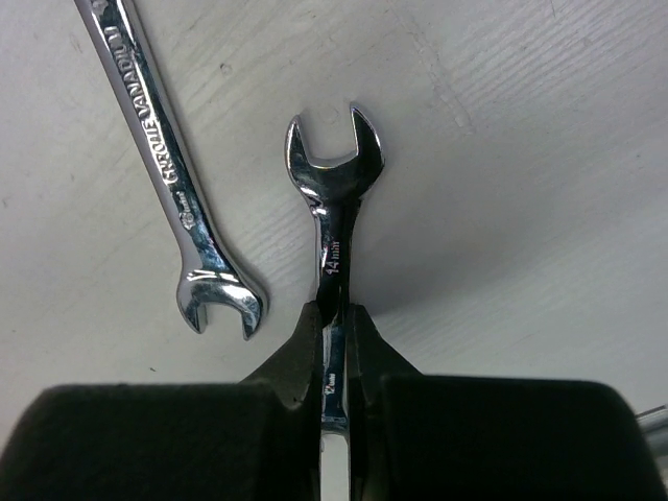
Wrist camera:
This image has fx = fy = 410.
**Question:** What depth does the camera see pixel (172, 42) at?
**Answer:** Approximately 11.1 cm.

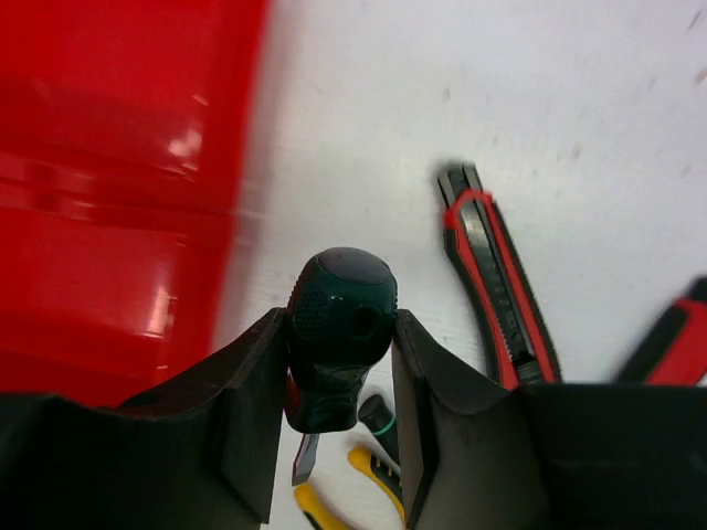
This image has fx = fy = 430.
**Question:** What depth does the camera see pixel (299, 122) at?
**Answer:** Approximately 20.5 cm.

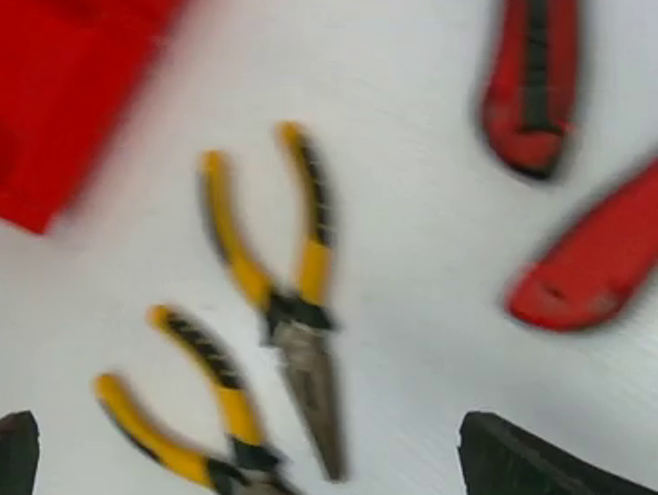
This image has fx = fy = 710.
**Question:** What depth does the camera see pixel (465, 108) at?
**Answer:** Approximately 31.6 cm.

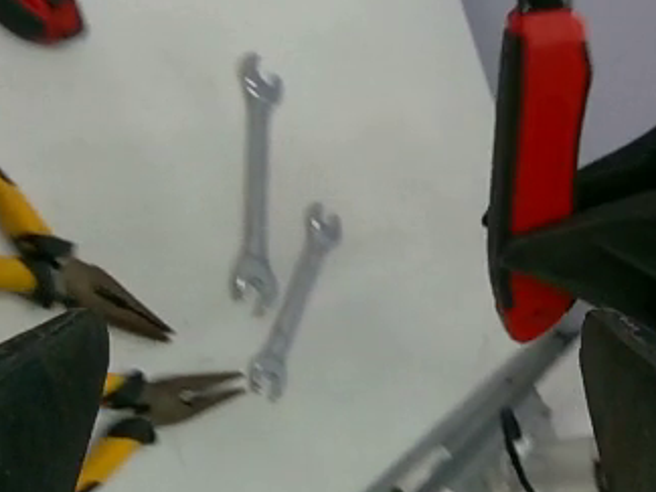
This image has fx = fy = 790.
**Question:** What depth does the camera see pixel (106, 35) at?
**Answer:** Approximately 41.7 cm.

